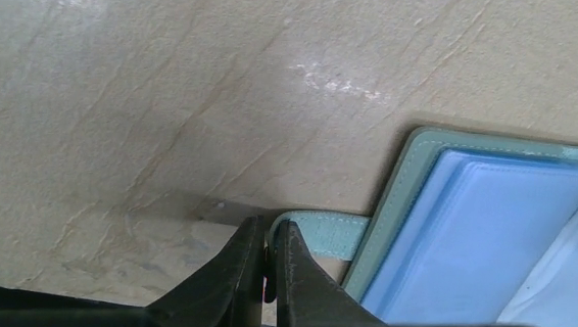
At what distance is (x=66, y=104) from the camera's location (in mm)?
118

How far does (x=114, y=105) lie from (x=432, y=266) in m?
0.13

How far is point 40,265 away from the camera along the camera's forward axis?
0.15 meters

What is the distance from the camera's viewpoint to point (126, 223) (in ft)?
0.48

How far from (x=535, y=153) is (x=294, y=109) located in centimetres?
8.8

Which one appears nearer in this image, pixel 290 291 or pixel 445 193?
pixel 290 291

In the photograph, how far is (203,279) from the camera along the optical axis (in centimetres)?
9.2

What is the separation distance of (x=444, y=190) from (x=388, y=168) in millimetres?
21

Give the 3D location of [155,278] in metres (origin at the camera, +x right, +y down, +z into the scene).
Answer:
(-0.049, 0.042, 0.163)

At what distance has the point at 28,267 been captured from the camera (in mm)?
150

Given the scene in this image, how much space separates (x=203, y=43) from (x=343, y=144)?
54mm

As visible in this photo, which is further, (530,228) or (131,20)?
(530,228)

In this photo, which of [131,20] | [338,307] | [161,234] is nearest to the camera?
[338,307]

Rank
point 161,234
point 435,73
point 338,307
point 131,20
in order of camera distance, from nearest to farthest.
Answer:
point 338,307 → point 131,20 → point 435,73 → point 161,234

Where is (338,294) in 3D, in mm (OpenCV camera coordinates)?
(10, 25, 85)

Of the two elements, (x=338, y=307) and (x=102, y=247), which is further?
(x=102, y=247)

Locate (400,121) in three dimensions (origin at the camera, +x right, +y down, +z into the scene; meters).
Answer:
(0.035, -0.013, 0.138)

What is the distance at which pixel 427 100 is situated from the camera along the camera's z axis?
0.14 meters

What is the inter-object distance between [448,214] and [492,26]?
66 millimetres

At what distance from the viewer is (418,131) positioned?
13.9cm

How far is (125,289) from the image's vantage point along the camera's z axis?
0.536 ft

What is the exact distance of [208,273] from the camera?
3.77 inches

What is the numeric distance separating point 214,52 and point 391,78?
5.2 centimetres
